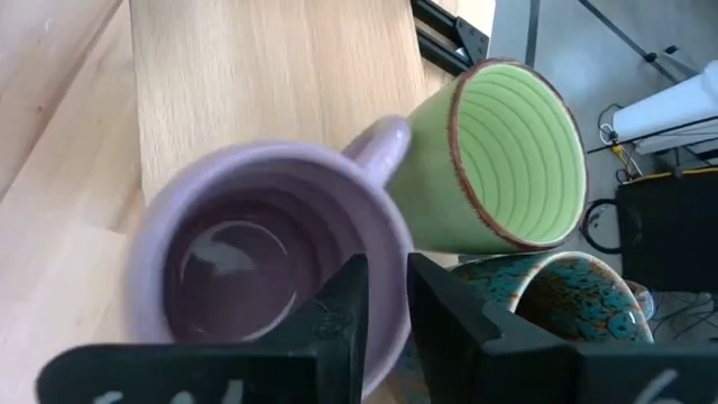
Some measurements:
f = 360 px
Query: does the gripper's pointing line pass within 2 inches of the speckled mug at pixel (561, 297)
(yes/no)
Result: no
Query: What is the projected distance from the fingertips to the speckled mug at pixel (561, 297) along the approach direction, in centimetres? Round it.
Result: 5
